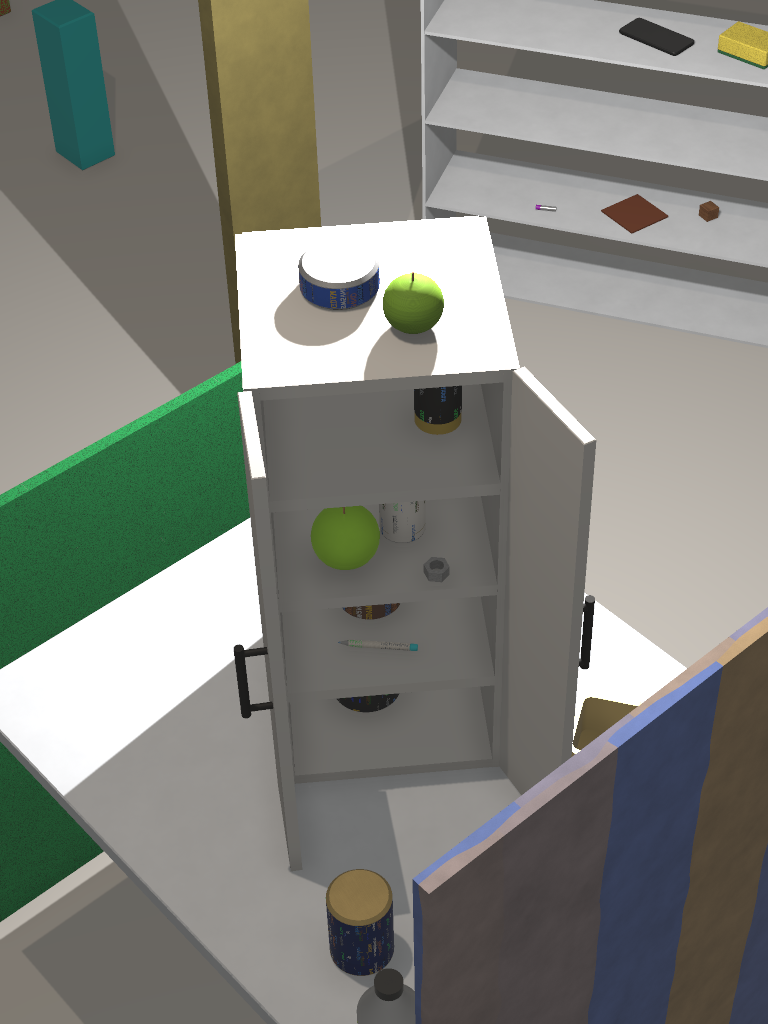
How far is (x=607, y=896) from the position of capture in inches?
69.30

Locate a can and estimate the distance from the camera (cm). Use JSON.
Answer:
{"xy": [339, 274], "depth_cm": 188.6}

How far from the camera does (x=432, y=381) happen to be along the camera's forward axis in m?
1.826

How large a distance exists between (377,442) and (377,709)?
1.512ft

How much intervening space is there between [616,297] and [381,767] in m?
2.030

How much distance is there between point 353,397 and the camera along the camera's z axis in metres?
2.039

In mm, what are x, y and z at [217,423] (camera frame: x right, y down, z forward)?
(-242, -129, 2641)

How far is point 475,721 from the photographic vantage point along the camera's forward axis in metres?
2.302

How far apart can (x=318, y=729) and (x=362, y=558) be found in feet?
1.165

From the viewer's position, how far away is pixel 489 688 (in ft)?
7.296

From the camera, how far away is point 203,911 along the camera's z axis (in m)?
2.128

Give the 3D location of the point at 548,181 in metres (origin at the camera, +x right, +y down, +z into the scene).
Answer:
(0.363, -0.730, 4.013)

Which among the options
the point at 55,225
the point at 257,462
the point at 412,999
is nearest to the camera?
the point at 257,462

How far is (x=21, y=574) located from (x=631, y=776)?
1.152 meters

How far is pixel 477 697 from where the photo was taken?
2331mm

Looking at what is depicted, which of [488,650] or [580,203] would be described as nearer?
[488,650]

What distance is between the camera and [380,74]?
4.765 meters

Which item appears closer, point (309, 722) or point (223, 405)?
point (309, 722)
